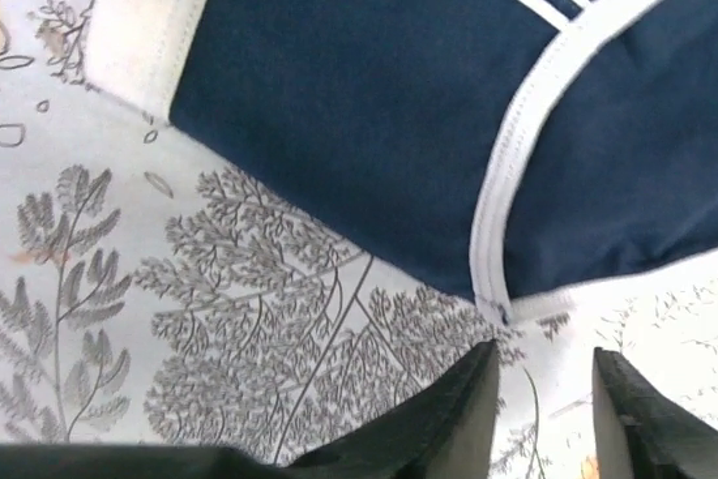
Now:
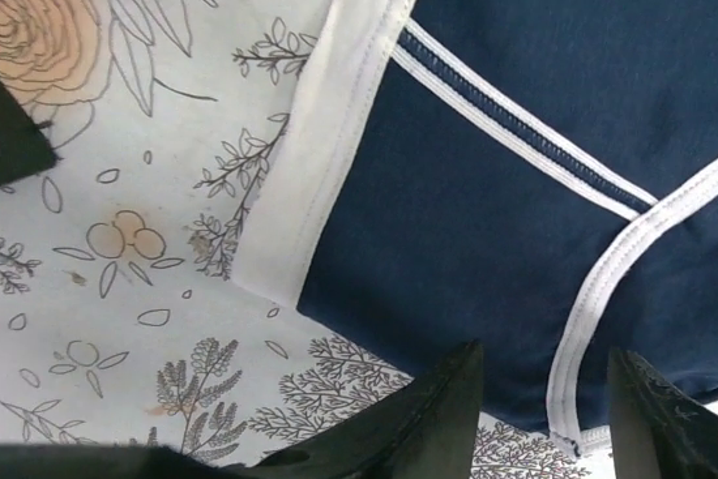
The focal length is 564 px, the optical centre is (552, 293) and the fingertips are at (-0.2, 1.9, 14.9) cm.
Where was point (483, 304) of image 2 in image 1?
[395, 132]
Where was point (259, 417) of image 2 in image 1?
[145, 270]
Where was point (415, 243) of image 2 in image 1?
[310, 47]
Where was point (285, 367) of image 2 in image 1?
[170, 208]
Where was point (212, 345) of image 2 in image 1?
[80, 175]
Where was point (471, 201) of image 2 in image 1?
out of view
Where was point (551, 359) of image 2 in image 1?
[474, 206]
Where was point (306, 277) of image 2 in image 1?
[179, 80]
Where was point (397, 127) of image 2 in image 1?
out of view
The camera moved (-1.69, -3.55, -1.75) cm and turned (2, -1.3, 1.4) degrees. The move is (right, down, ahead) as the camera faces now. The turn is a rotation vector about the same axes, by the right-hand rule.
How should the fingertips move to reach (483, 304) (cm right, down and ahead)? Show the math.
Match in image 1: (395, 132)
Lens distortion: small
Corrected for the turn = (395, 132) rotated by (-2, 1.3, -1.4) degrees = (406, 158)
Parallax in y = 158 - 304 = -146 px
Pixels from centre = 158 - 293 = -135 px
Depth = (focal length * move down - pixels from centre * move ahead) / parallax = (564 * (-3.55) - (-135) * (-1.75)) / (-146) = (-2002.2 - 236.25) / (-146) = -2238.45 / (-146) = 15.3 cm
Right of the camera = (x - centre x) * depth / focal length = (483 - 552) * 15.3 / 564 = -1.9 cm
Down from the camera = (y - centre y) * depth / focal length = (304 - 293) * 15.3 / 564 = 0.3 cm
From the fingertips = (right, down, depth) - fingertips = (-1.9, 0.3, 15.3) - (-0.2, 1.9, 14.9) = (-1.7, -1.6, 0.4) cm
Between the fingers? maybe
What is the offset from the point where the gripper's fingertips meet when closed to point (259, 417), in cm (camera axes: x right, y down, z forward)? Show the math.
Match in image 1: (145, 270)
Lens distortion: small
Corrected for the turn = (145, 270) rotated by (-2, 1.3, -1.4) degrees = (164, 300)
Parallax in y = 300 - 417 = -117 px
Pixels from centre = 300 - 293 = 7 px
Depth = (focal length * move down - pixels from centre * move ahead) / parallax = (564 * (-3.55) - 7 * (-1.75)) / (-117) = (-2002.2 - (-12.25)) / (-117) = -1989.95 / (-117) = 17.0 cm
Right of the camera = (x - centre x) * depth / focal length = (259 - 552) * 17.0 / 564 = -8.8 cm
Down from the camera = (y - centre y) * depth / focal length = (417 - 293) * 17.0 / 564 = 3.7 cm
From the fingertips = (right, down, depth) - fingertips = (-8.8, 3.7, 17.0) - (-0.2, 1.9, 14.9) = (-8.6, 1.8, 2.1) cm
Between the fingers? no
